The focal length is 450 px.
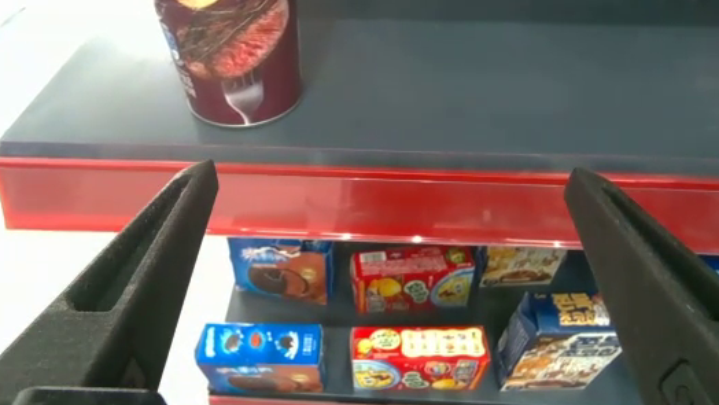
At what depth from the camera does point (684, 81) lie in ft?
0.91

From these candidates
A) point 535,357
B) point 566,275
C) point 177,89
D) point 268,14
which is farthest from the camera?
point 566,275

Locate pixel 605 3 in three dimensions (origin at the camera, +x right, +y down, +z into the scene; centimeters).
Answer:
(19.1, -15.4, 34.7)

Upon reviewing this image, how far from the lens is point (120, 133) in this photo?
0.823 feet

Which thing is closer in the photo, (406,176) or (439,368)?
(406,176)

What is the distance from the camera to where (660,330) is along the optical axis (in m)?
0.09

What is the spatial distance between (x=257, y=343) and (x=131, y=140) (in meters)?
0.34

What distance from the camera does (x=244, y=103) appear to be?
0.24m

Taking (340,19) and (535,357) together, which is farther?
(535,357)

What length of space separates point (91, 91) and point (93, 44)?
59 millimetres

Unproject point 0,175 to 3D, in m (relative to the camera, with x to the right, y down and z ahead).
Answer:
(-0.197, -0.015, 0.242)

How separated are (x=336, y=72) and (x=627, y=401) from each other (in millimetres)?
541

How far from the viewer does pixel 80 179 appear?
0.796 feet

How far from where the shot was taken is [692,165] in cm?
23.2

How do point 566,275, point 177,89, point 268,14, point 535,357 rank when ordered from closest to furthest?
point 268,14 < point 177,89 < point 535,357 < point 566,275

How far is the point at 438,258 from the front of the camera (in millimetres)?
593

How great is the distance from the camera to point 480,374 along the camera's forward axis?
1.765 ft

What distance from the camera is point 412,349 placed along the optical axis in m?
0.52

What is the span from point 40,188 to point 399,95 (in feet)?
0.69

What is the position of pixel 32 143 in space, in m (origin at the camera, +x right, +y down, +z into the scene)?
(-0.183, -0.033, 0.246)

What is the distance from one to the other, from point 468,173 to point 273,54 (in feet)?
0.39

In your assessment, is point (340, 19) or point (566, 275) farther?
point (566, 275)

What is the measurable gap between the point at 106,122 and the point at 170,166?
5.7 cm
